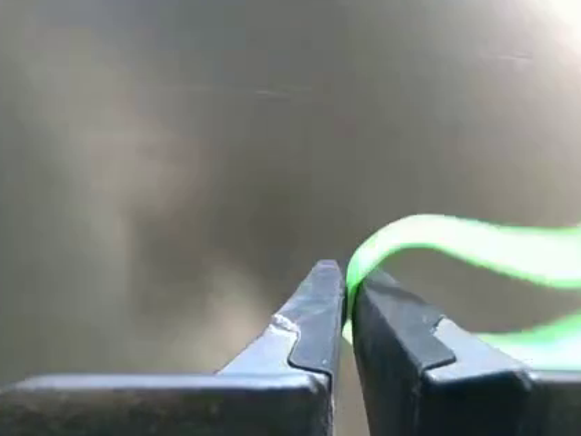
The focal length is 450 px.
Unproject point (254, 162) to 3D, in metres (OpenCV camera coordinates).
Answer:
(-0.016, -0.025, 0.201)

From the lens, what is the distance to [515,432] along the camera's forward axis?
0.128ft

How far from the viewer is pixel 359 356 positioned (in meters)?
0.09

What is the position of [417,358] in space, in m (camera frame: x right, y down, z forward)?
(0.018, 0.020, 0.063)

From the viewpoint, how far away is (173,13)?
0.20 m

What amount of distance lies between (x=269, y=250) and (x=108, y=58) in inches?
4.30

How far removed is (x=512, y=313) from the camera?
0.684 ft

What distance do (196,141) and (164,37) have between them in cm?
4.8

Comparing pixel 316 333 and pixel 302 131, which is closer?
pixel 316 333

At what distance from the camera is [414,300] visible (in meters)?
0.08

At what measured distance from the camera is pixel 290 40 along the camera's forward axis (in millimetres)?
202

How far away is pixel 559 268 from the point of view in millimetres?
210

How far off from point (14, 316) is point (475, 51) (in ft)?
0.78

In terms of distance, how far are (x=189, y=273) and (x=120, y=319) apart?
3.5cm

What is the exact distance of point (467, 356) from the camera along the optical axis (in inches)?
2.45

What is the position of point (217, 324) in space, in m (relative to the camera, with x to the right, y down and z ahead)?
(-0.032, 0.047, 0.199)

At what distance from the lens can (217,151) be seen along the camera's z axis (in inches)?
7.86

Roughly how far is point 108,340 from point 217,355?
1.84 inches

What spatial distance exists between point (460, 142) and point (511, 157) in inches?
1.04

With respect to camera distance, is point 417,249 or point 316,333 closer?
point 316,333
